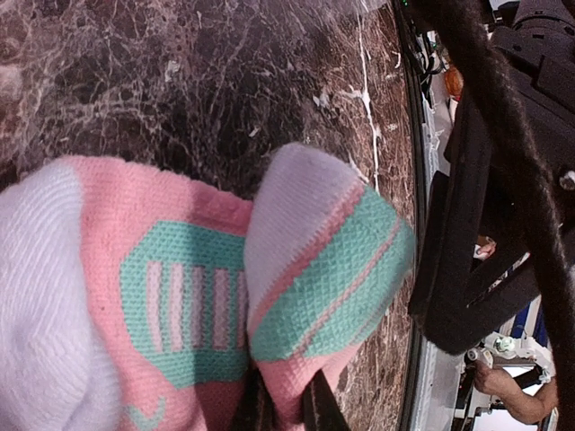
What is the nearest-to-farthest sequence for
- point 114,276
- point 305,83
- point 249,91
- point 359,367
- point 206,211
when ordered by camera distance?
point 114,276 < point 206,211 < point 249,91 < point 305,83 < point 359,367

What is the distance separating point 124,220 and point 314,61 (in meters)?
0.136

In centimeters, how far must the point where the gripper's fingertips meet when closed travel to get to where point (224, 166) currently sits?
7.5

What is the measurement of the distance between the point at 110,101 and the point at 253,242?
0.057 meters

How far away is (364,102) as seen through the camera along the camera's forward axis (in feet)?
0.684

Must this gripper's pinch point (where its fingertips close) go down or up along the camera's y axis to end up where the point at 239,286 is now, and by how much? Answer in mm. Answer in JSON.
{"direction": "up", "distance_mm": 33}

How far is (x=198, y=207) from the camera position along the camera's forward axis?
0.295 ft

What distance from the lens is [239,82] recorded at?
0.111 meters

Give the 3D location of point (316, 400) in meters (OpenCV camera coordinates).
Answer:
(0.009, 0.046, 0.068)

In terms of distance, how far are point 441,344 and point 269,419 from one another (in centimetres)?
5.2

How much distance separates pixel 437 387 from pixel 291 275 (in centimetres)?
41.7

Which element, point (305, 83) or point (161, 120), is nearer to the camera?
point (161, 120)

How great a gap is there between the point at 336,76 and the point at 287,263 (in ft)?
0.478

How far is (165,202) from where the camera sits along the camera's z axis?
3.27 inches

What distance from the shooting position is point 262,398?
7.2 cm

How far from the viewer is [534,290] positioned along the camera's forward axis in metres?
0.065

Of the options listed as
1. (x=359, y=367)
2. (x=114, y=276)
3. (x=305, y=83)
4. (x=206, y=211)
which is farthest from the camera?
(x=359, y=367)

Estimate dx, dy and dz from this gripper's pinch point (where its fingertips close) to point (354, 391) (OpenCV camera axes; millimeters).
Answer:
(43, 53, 73)

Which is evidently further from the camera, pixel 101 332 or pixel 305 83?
pixel 305 83

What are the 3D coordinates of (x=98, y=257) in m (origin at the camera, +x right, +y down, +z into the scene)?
(-0.046, 0.010, 0.068)

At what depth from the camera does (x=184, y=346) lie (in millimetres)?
81

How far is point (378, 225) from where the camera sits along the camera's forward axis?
8.1cm

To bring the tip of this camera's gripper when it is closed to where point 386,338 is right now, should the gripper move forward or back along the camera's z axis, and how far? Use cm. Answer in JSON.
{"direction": "forward", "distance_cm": 11.4}

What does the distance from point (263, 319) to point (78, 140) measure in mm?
66

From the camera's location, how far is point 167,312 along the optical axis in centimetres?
8.0

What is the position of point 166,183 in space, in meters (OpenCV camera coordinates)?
(-0.032, -0.009, 0.083)

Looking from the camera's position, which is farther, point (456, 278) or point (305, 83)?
point (305, 83)
